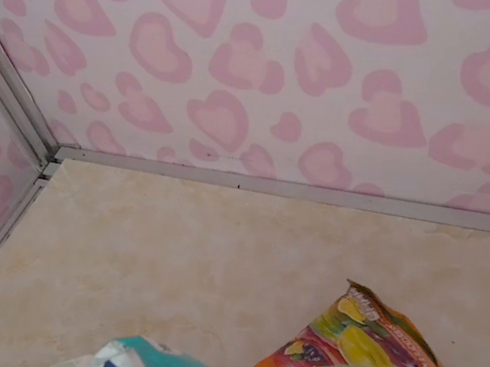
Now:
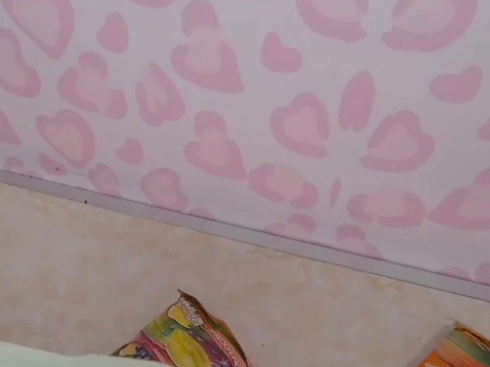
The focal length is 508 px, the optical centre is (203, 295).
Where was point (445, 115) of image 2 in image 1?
out of view
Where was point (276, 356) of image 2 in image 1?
[471, 355]
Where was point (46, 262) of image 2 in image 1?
[202, 253]
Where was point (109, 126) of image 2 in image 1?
[264, 102]
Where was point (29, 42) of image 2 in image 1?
[180, 23]
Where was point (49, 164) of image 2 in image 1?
[201, 150]
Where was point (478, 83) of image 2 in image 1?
out of view
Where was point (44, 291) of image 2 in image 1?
[201, 284]
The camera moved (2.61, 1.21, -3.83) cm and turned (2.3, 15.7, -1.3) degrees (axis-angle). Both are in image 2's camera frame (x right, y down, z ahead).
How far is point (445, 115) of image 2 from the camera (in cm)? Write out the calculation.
Match in image 1: out of view, so can't triangulate
Estimated depth ≈ 43.3 cm
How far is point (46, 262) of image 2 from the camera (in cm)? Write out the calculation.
Match in image 1: (202, 253)
Lens distortion: small
With the camera's turn undone = (202, 253) rotated by (-2.3, -15.7, 1.3) degrees = (60, 271)
Shift in x = 60 - 46 = 14 px
Pixels from centre = 60 - 203 = -143 px
Depth = (focal length × move right - pixels from centre × move ahead) / shift = (508 × 2.61 - (-143) × (-3.83)) / 14 = (1325.88 - 547.69) / 14 = 778.19 / 14 = 55.6 cm
